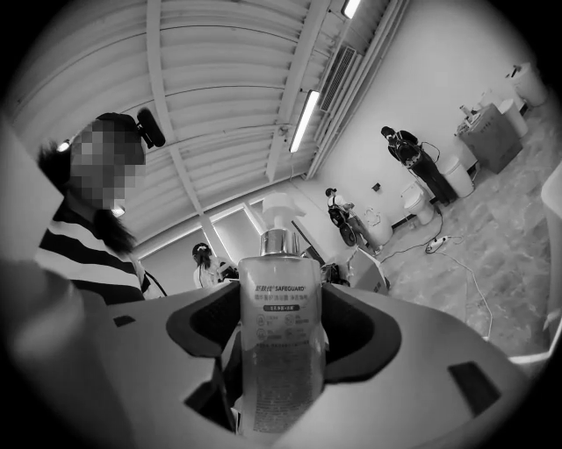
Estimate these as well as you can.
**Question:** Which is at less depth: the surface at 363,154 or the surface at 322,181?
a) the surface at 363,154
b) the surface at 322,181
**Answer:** a

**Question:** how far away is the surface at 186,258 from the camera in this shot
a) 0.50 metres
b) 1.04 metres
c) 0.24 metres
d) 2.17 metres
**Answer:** d

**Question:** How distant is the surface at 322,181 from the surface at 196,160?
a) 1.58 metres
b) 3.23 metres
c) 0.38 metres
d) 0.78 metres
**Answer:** b

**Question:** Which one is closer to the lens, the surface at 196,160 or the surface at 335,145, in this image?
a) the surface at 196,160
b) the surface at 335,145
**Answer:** a

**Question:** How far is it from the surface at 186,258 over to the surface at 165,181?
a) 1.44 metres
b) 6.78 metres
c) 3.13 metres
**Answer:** a

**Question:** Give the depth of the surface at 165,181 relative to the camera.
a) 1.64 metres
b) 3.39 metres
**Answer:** a

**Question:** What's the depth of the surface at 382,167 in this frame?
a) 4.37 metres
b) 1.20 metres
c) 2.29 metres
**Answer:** c

